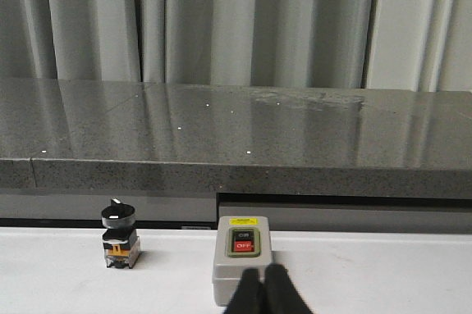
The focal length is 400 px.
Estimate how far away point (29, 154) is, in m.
0.51
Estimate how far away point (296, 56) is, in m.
1.11
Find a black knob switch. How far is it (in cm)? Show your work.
Position in the image: (120, 234)
Opposite edges: (117, 199), (123, 267)
Size in pixels = √((123 - 117)² + (267 - 199)²) = 68 px
True size ≈ 7.7 cm
Depth = focal length · true size / size in pixels = 400 · 7.7 / 68 = 45.3 cm
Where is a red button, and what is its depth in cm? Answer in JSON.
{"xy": [243, 246], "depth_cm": 40.6}
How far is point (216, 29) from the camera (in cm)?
108.7
